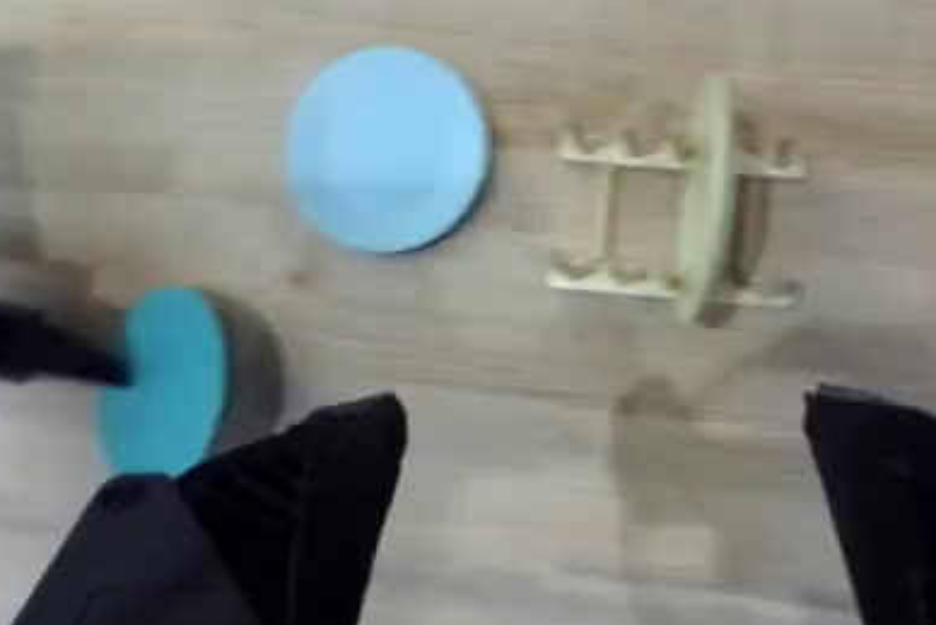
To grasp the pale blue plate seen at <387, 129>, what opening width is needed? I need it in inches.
It's about 4.5 inches across.

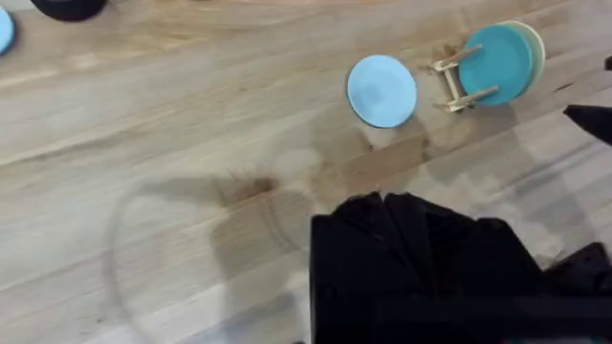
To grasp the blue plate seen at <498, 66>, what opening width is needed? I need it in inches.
It's about 4.2 inches across.

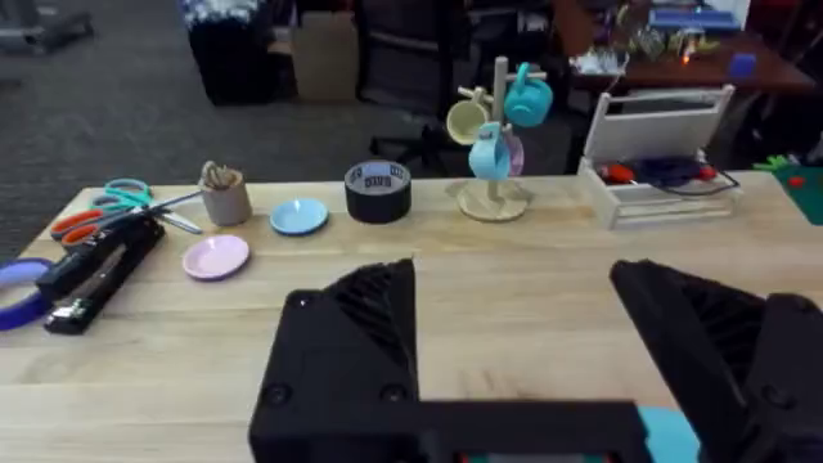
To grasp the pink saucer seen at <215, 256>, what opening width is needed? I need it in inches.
It's about 3.2 inches across.

